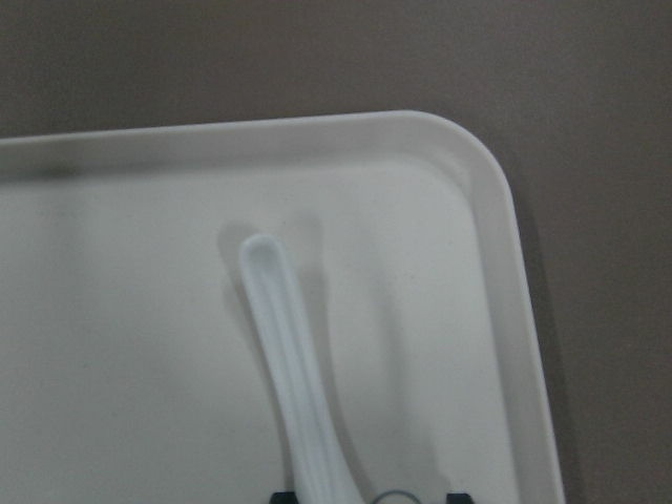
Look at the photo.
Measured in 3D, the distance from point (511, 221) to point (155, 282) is 11.7 cm.
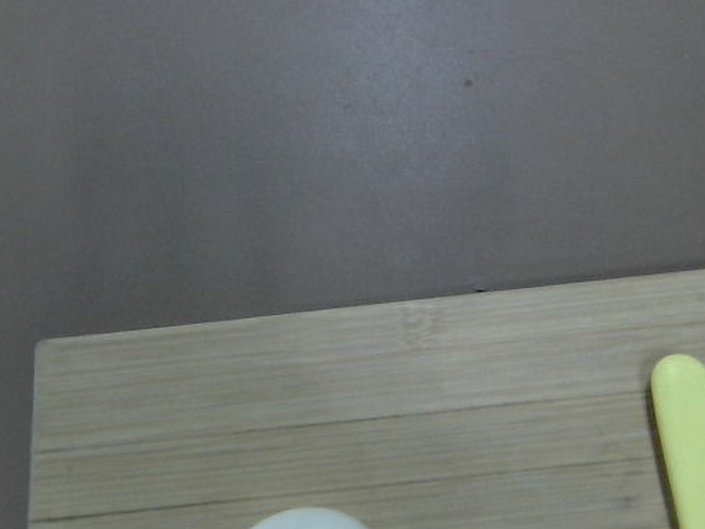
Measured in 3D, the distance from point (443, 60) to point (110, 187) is 15.8 cm.
